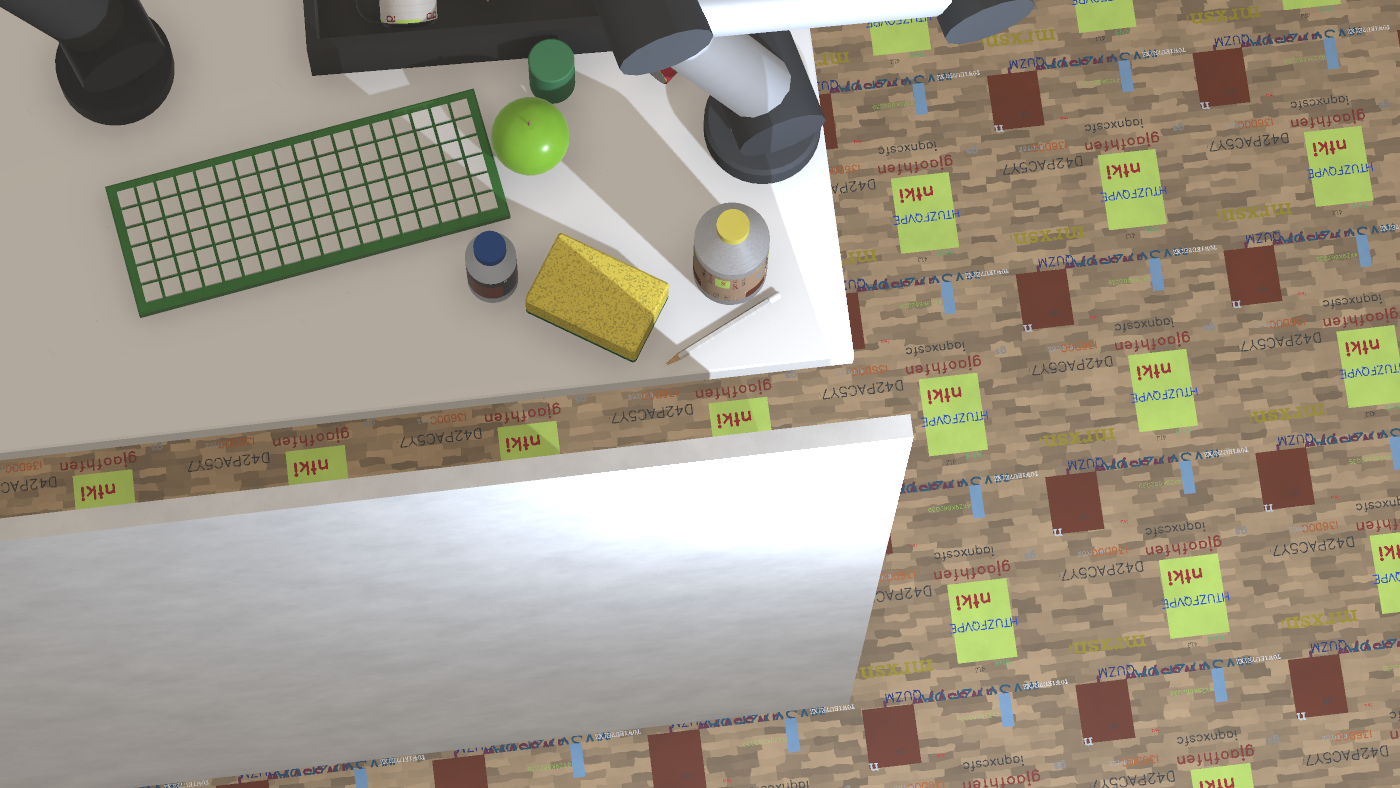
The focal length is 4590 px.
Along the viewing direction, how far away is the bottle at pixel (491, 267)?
About 13.8 feet from the camera.
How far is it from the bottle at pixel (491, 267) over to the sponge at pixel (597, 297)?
Best guess: 0.4 feet.
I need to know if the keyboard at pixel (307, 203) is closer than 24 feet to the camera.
yes
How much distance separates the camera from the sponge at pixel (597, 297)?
Estimated at 13.9 feet.
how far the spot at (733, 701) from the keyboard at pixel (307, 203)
I get 3.0 feet.
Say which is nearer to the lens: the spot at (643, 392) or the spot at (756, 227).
I'd say the spot at (756, 227).
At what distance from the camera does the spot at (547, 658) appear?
Looks like 15.0 feet.
